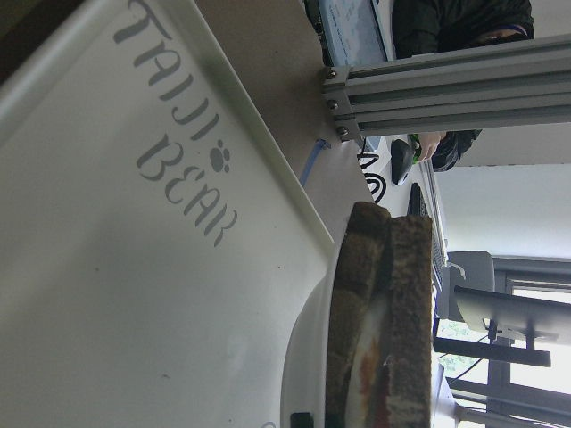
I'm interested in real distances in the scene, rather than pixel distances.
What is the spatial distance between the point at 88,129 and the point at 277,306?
0.190 metres

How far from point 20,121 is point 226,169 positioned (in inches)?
4.84

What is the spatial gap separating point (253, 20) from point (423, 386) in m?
0.247

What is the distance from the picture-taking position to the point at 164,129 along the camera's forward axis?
21.3 cm

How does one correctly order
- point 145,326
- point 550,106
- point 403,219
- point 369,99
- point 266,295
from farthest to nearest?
point 369,99 > point 550,106 > point 266,295 > point 145,326 > point 403,219

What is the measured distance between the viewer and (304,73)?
13.68 inches

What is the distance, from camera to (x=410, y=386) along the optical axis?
13.8 centimetres

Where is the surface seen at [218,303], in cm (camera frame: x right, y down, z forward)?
(-4.1, 5.3, 25.2)

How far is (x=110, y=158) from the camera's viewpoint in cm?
18.5

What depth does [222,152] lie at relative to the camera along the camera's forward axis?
25.5cm

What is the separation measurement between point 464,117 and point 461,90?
2.8 centimetres

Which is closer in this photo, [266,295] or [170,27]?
[170,27]

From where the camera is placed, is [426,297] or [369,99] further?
[369,99]

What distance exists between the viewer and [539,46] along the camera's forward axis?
304 millimetres

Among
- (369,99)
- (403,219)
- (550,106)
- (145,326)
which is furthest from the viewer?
(369,99)

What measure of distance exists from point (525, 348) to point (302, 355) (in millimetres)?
1120

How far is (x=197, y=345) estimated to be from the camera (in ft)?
0.776

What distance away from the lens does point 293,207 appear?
0.332 meters

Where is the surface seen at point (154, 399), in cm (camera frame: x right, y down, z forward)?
(-6.6, 9.2, 20.8)

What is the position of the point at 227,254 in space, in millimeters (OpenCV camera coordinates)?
(-36, 24, 261)

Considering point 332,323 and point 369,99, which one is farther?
point 369,99

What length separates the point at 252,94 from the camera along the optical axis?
0.924 ft

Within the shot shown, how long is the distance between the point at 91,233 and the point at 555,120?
0.339m
